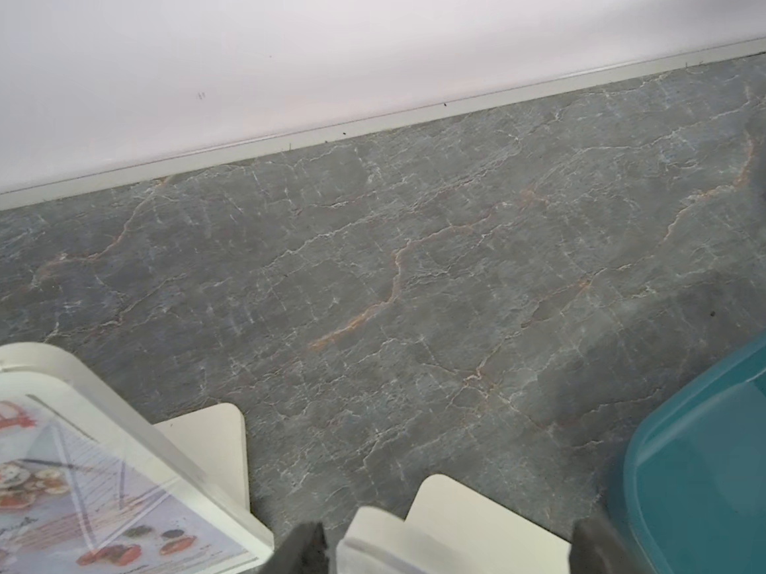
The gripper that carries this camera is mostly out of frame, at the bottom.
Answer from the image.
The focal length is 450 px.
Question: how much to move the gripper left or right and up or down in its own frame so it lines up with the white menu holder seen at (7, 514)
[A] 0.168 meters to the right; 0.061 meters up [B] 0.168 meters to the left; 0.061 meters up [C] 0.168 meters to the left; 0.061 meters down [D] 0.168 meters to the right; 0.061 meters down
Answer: [C]

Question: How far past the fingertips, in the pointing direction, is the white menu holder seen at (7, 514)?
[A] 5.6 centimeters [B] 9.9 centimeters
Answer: [A]

